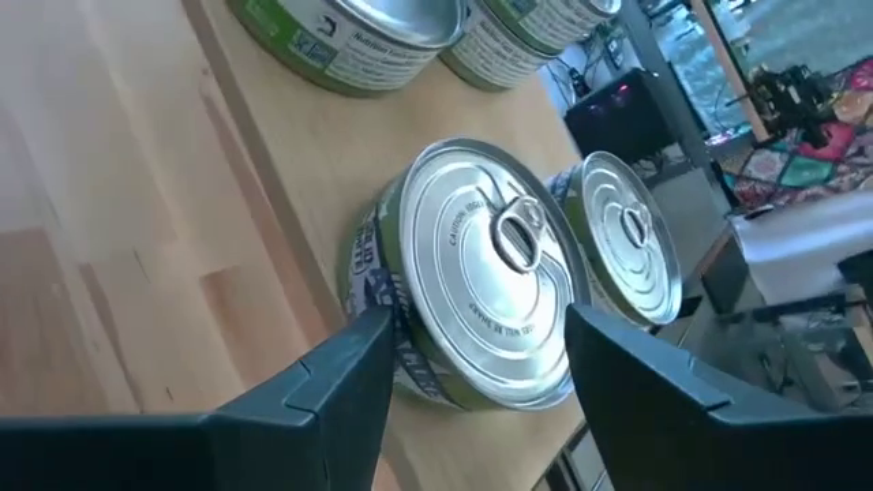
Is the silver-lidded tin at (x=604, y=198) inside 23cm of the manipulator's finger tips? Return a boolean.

True

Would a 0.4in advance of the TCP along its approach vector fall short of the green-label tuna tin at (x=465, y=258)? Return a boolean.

True

